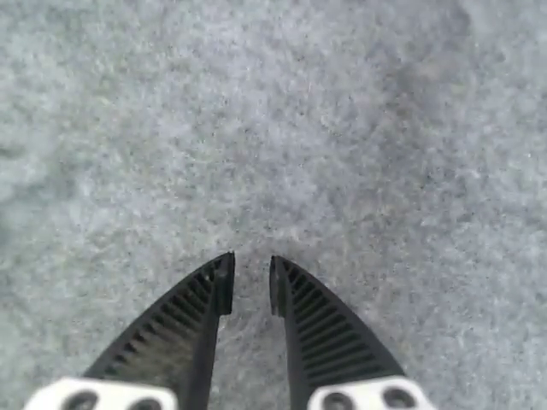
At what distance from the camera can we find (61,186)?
12.7 cm

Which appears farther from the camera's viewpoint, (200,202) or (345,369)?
(200,202)

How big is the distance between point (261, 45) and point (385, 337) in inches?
4.53

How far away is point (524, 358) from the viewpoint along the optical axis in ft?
0.48

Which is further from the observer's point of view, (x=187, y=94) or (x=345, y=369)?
(x=187, y=94)

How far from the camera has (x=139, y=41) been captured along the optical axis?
135mm

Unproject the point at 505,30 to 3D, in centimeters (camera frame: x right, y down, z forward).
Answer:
(9.0, -7.0, 15.4)

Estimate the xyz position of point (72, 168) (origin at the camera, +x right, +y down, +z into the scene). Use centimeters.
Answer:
(-6.9, -1.2, 12.8)

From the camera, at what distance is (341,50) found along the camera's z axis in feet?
0.47

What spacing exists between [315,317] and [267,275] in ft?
0.12

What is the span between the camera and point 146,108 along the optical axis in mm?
133

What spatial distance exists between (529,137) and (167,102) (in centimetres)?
13.9

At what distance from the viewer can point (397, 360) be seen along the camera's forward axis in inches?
5.49

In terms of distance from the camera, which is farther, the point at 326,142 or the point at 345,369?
the point at 326,142

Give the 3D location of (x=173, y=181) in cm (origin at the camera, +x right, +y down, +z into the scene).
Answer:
(-3.7, -0.8, 13.3)

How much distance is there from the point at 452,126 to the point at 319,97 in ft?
0.17

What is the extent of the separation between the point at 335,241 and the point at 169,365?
75 millimetres

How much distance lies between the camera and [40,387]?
0.402 ft

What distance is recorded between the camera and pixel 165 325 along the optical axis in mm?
95

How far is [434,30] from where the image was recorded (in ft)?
0.49

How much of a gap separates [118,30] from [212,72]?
0.114 feet
